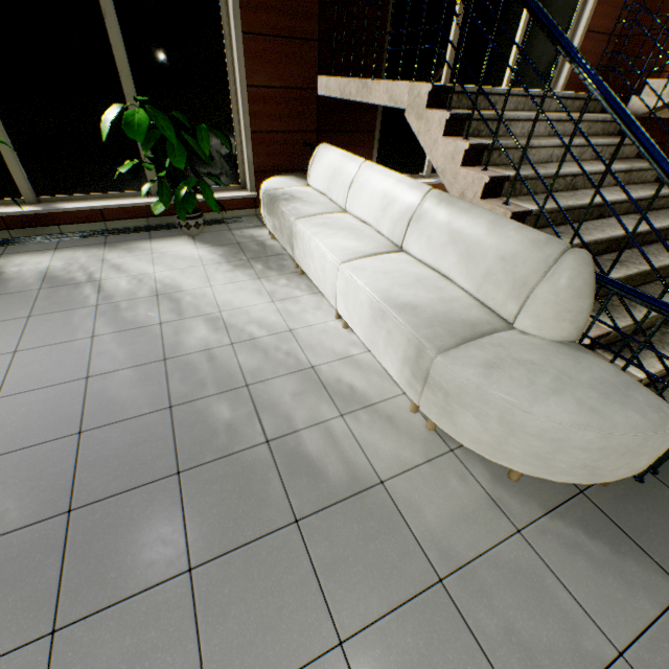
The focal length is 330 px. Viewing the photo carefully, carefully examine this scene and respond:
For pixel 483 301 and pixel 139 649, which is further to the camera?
pixel 483 301

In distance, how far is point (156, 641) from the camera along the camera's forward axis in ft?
4.25

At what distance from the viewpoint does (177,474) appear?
1830mm

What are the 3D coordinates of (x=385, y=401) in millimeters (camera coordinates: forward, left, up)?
(2316, -351, -467)

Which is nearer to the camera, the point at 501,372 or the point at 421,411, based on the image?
the point at 501,372

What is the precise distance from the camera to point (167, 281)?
3.45m

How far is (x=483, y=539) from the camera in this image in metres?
1.64

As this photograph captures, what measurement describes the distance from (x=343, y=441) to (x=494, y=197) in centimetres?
225

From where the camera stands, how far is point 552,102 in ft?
11.4

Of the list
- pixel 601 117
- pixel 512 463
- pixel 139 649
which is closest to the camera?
pixel 139 649

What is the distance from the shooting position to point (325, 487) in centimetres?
181

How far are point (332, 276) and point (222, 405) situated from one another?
1.34m

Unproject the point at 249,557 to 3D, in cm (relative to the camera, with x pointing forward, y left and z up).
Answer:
(153, 39, -102)

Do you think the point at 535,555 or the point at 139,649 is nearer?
the point at 139,649

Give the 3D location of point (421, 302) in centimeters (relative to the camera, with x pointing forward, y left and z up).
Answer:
(217, -57, 21)

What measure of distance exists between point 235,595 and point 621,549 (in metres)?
1.84

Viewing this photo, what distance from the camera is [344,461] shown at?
76.4 inches

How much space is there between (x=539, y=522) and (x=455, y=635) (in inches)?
28.5

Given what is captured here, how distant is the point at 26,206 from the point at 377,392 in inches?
187

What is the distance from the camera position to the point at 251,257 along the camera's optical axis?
3998mm

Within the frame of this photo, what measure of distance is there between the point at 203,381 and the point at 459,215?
2162 millimetres

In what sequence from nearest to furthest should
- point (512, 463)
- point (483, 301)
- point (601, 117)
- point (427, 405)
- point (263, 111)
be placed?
1. point (512, 463)
2. point (427, 405)
3. point (483, 301)
4. point (601, 117)
5. point (263, 111)

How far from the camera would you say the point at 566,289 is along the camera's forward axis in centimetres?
180
